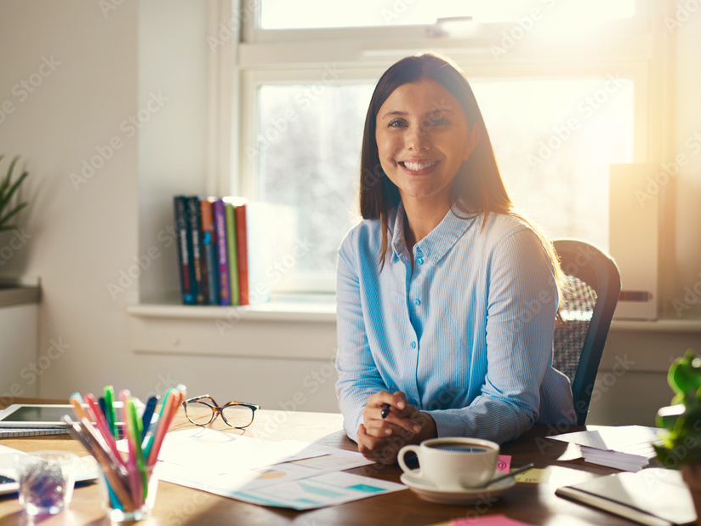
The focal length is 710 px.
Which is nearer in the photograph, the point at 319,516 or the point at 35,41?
the point at 319,516

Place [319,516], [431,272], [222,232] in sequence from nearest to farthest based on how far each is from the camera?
[319,516] → [431,272] → [222,232]

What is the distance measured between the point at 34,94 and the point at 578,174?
184 cm

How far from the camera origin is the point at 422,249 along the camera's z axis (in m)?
1.42

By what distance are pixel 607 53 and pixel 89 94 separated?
1.69 metres

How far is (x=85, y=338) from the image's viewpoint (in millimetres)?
2356

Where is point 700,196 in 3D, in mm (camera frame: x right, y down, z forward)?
(1031, -197, 2099)

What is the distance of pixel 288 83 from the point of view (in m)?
2.56

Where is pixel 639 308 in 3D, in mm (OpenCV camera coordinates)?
(827, 130, 2038)

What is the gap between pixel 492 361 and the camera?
1.25m

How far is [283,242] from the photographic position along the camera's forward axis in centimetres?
255

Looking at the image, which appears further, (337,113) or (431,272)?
(337,113)

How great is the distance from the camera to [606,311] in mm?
1495

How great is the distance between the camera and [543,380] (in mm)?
1364

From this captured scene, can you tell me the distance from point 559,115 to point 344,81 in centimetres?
74

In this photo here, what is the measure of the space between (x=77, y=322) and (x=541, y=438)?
5.58 feet

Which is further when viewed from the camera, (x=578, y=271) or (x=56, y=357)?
(x=56, y=357)

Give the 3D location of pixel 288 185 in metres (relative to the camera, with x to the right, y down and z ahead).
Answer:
(-0.22, -0.28, 2.57)

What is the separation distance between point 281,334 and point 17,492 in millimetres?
1394

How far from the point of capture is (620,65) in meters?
2.33

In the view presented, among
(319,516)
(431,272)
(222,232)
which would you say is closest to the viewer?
(319,516)

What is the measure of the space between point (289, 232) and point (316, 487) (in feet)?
5.61

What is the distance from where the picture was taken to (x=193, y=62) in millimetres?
2479
